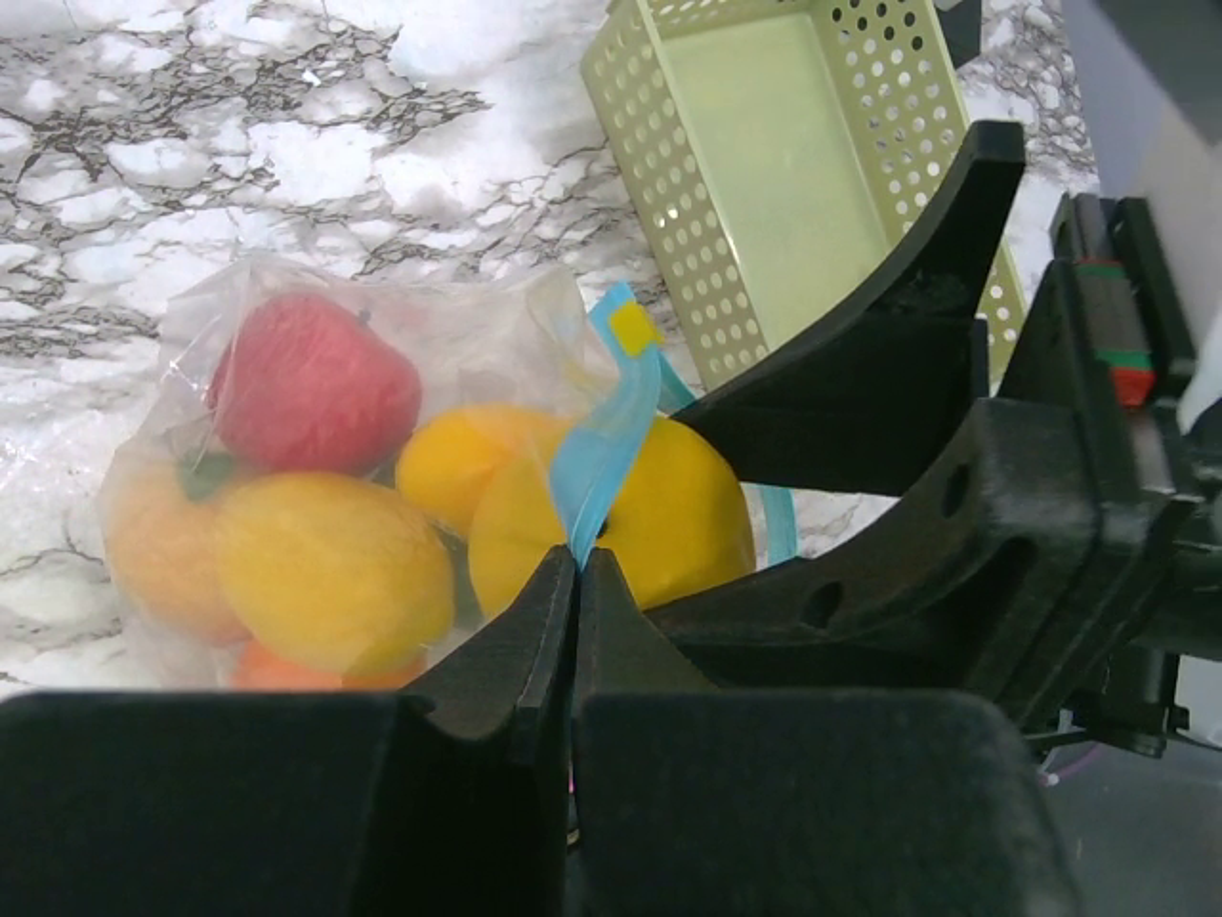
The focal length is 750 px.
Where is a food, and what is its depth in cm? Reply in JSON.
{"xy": [337, 577], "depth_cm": 23.6}
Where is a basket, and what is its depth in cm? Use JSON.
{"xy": [787, 132], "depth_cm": 49.9}
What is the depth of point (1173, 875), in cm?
66.2
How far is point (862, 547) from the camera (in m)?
0.12
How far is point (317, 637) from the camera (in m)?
0.24
